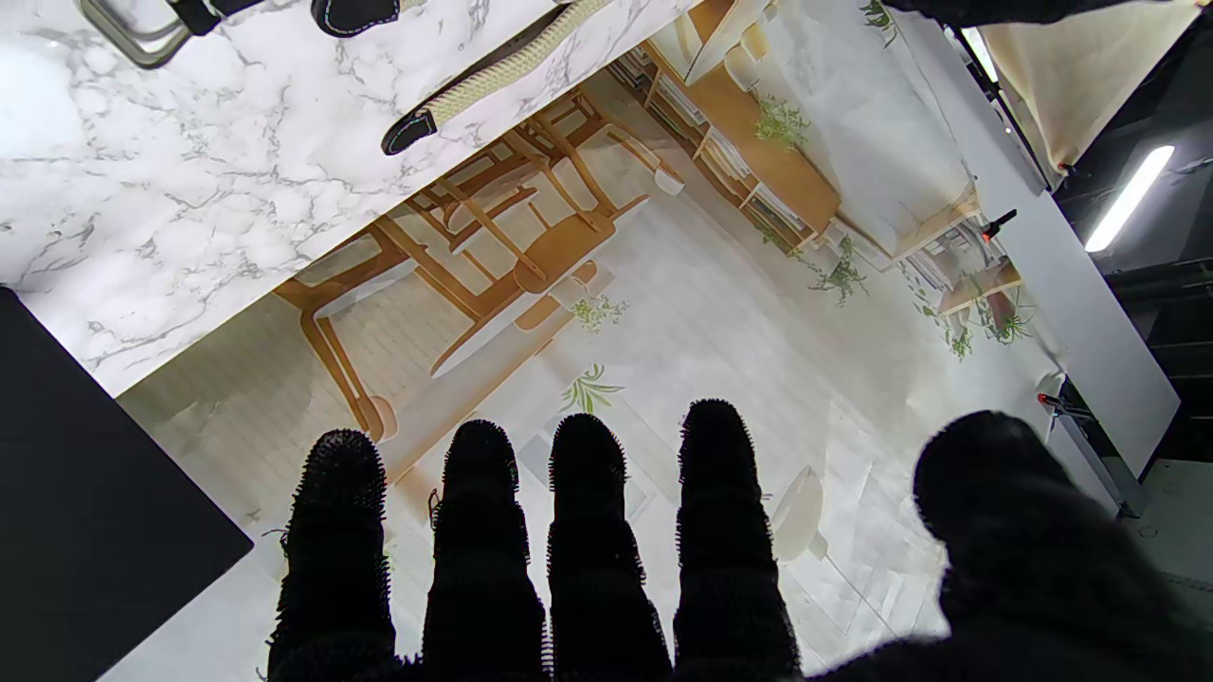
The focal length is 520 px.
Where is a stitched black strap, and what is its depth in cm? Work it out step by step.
Location: (414, 126)
Endpoints: (381, 146), (432, 116)
Apparent span = √((432 − 381)² + (146 − 116)²) = 59 px
Physical span ≈ 3.8 cm
Depth = focal length × physical span / apparent span = 520 × 3.8 / 59 = 33.5 cm
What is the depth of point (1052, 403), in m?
1.069
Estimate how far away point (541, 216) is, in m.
0.686
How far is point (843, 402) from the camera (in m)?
0.770
